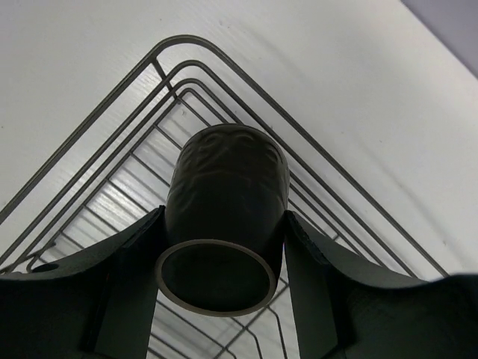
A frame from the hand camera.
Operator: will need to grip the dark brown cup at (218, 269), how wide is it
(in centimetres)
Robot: 5.1
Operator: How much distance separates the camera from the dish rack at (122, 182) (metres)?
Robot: 0.265
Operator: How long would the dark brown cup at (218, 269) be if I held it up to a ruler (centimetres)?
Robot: 9.3
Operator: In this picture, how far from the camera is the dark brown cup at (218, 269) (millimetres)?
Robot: 127
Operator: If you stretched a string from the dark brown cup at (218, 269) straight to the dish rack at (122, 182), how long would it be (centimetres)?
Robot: 17.3
